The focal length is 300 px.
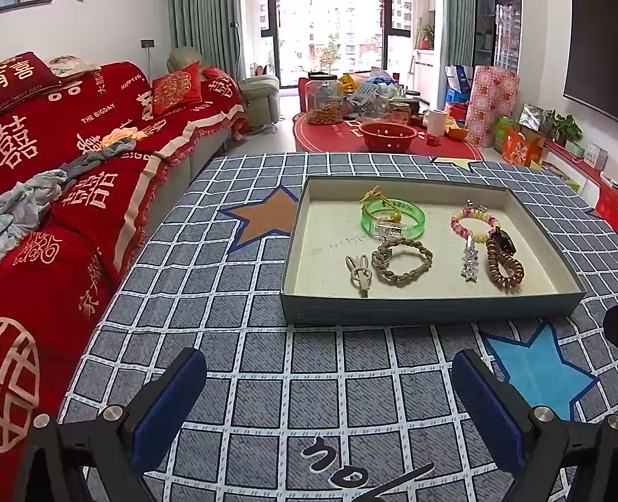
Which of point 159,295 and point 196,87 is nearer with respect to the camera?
point 159,295

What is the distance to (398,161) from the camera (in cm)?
50.6

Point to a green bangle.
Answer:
(392, 220)

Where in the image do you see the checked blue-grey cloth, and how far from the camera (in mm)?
(248,335), 231 mm

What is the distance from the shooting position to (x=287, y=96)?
167.76 inches

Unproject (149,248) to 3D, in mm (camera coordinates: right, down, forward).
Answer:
(-199, -5, 331)

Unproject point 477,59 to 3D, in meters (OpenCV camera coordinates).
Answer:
(1.814, -2.182, 2.386)

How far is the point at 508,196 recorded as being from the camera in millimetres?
345

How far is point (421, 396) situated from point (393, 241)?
153 millimetres

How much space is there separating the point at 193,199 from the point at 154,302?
0.678 feet

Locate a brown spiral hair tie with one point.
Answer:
[505, 266]

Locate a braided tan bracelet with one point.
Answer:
[403, 261]

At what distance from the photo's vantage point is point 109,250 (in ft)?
2.471

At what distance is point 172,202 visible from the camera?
1212 mm

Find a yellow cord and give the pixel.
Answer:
(375, 199)

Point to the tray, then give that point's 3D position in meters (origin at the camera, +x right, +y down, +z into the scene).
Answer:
(430,309), at (0.093, 0.044, 0.210)

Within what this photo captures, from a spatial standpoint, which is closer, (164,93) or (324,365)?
(324,365)

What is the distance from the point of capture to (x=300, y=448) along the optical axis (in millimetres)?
157

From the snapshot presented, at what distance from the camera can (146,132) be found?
4.391 ft

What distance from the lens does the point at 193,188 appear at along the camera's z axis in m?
0.449

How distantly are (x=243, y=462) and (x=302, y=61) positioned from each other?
16.060ft

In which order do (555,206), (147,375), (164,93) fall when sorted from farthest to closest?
(164,93)
(555,206)
(147,375)

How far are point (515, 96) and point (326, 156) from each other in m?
2.494
